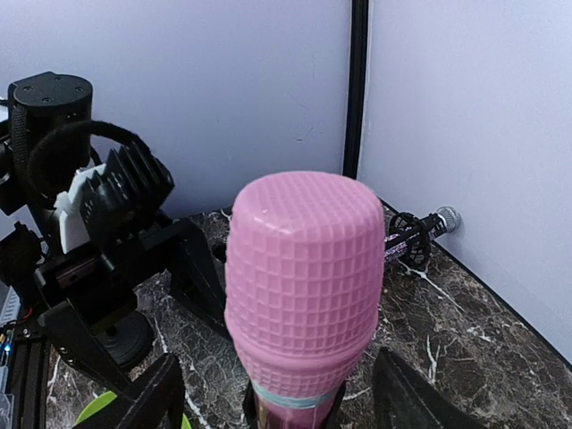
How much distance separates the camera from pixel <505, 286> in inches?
16.9 inches

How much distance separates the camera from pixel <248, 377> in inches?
13.5 inches

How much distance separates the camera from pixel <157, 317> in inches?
16.4 inches

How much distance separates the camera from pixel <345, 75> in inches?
27.1 inches

